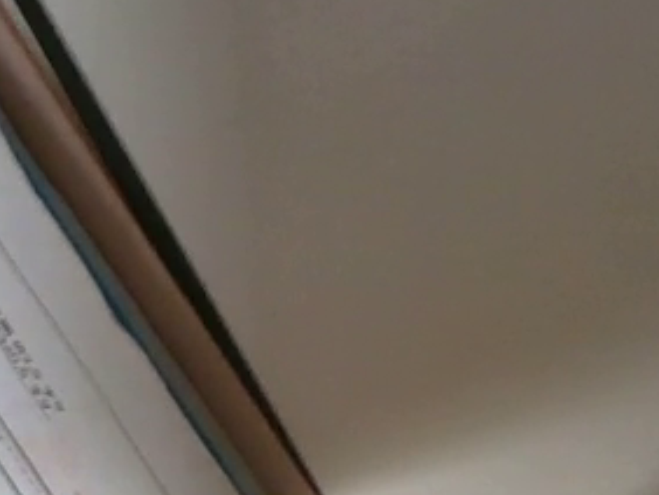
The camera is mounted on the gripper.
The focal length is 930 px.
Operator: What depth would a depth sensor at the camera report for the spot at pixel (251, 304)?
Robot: 89 millimeters
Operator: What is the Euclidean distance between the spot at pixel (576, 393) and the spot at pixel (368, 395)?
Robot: 20 millimeters
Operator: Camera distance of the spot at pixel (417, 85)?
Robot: 73 millimeters
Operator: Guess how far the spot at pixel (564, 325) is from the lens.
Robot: 71 millimeters
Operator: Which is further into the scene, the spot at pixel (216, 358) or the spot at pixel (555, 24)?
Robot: The spot at pixel (216, 358)
